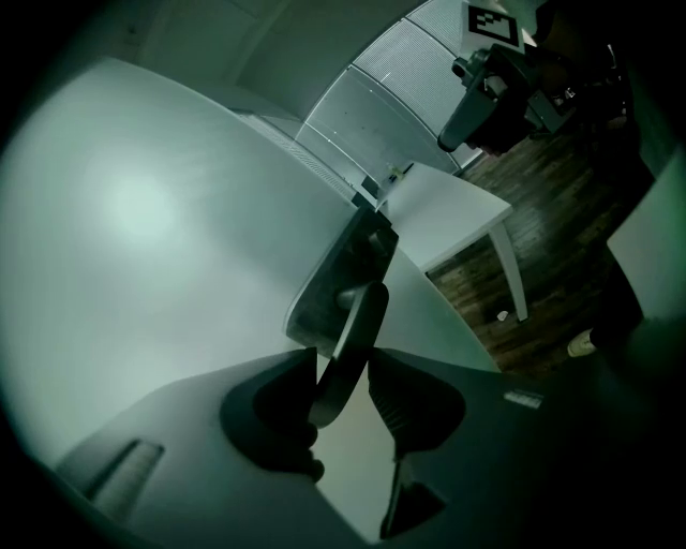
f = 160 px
Prompt: Please report the distance between the lens and pixel 352,182. I need it in m. Tell me briefly.
Response: Its depth is about 1.37 meters.

Prompt: whether pixel 459,161 is farther from the viewer than pixel 325,278
Response: Yep

Prompt: When you look at this picture and think about how far things are from the camera, which would you say is nearer, pixel 367,124 or pixel 354,189? Tell me briefly.
Response: Pretty sure it's pixel 354,189.

Prompt: Could you tell me how far apart pixel 459,161 and pixel 367,124 really are? I need it in m. Tell me briefly.
Response: ~1.39 meters

Prompt: Which is farther out, pixel 473,180 or pixel 336,134? Tell me briefly.
Response: That's pixel 336,134.

